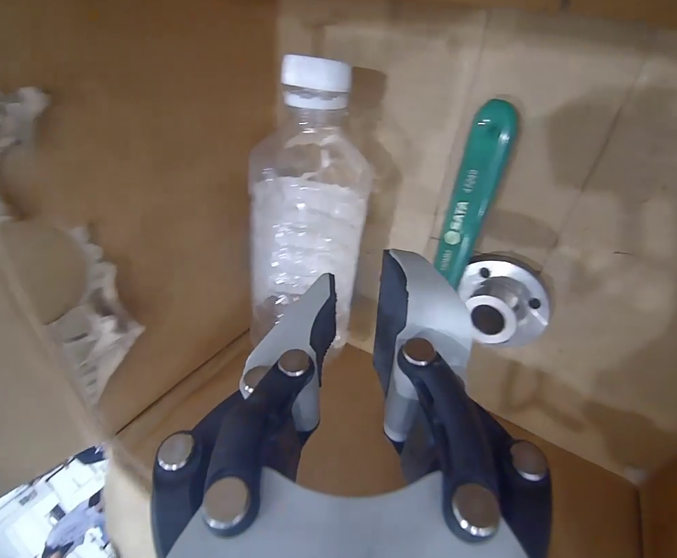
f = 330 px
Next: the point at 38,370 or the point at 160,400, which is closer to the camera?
The point at 38,370

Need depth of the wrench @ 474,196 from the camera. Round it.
16 cm

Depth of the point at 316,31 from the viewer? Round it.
17 cm

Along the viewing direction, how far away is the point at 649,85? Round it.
11 cm

